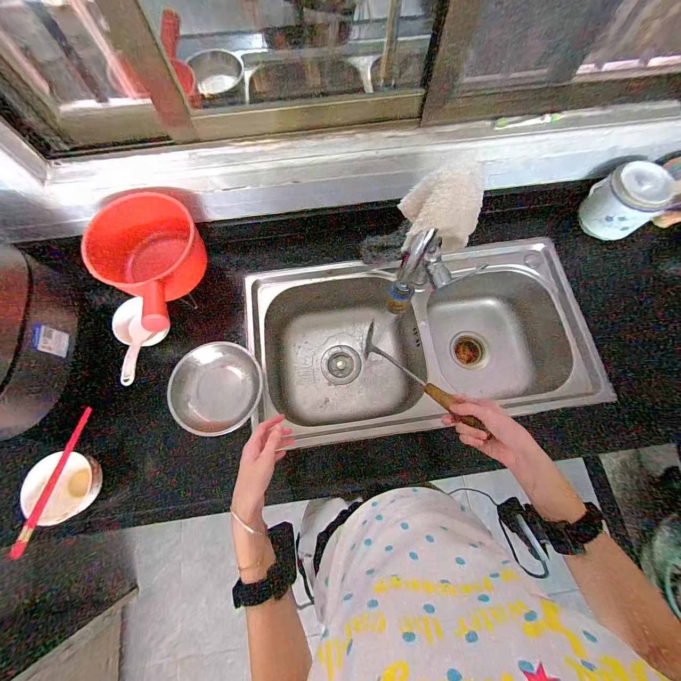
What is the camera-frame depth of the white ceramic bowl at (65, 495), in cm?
53.5
